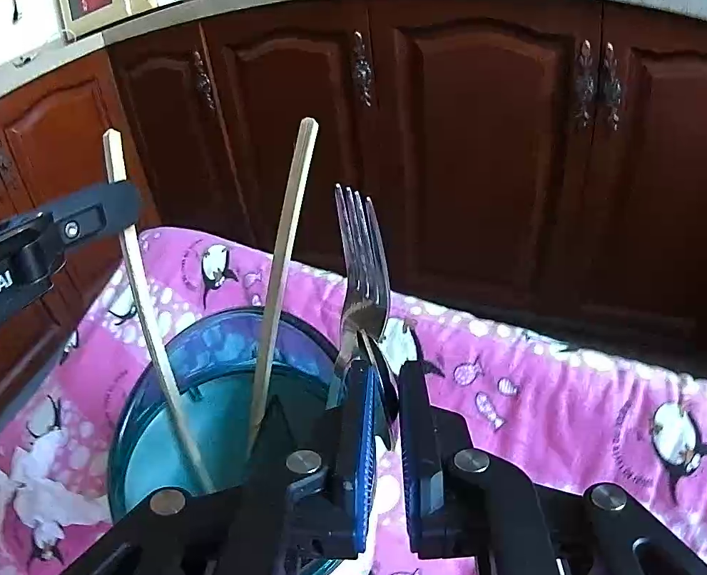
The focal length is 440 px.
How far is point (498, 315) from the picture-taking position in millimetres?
991

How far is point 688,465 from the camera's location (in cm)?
19.2

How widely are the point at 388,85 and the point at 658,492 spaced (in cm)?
74.4

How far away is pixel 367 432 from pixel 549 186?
76.2 cm

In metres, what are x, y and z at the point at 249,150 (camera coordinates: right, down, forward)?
(-0.248, -0.318, 0.981)

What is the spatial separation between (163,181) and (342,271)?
0.605 meters

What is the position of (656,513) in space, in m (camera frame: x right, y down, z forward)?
(0.180, 0.142, 0.194)

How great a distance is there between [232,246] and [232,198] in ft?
2.529

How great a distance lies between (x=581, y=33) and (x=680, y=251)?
0.456 m

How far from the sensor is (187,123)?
1001 mm

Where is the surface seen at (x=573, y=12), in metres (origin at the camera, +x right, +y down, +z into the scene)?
(0.332, -0.419, 0.516)

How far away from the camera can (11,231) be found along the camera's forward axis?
0.295 ft

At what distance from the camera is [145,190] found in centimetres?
122.7

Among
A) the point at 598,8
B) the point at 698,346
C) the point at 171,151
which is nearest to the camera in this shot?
the point at 598,8

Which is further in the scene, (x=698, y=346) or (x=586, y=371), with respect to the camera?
(x=698, y=346)

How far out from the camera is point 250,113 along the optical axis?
91.1cm

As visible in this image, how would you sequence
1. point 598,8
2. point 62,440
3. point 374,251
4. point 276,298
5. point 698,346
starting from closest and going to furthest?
1. point 374,251
2. point 276,298
3. point 62,440
4. point 598,8
5. point 698,346

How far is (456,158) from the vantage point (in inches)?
30.82

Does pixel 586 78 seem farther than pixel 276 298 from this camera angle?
Yes

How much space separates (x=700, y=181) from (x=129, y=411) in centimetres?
84.7

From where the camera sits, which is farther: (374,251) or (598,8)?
(598,8)

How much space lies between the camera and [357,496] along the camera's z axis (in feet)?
0.245

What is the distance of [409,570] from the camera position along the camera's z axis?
0.216 meters
